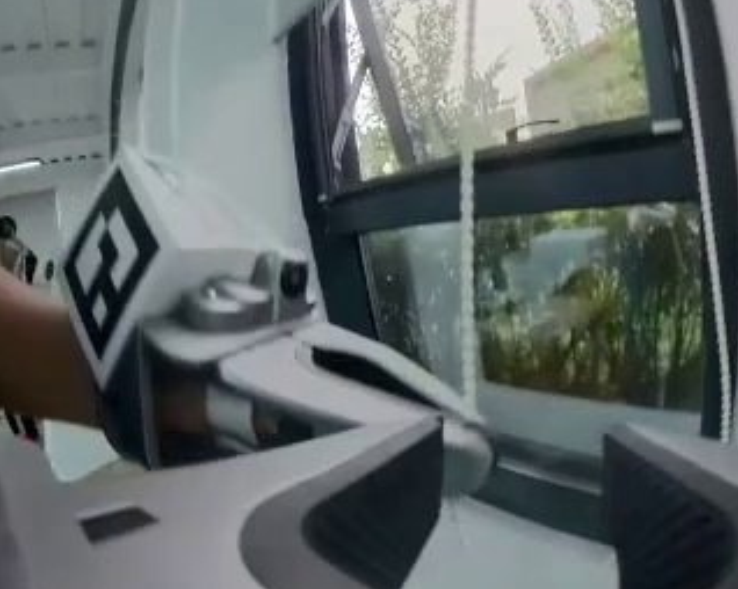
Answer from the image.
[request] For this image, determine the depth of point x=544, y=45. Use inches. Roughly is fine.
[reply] The camera is 16 in from point x=544, y=45.
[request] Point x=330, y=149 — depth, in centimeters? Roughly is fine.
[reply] Around 79 cm.
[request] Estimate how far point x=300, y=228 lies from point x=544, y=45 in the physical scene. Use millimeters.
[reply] About 610 mm.
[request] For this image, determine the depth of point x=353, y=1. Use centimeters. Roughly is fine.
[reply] Depth: 75 cm.
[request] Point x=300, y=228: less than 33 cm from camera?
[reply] No
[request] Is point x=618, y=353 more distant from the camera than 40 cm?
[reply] Yes
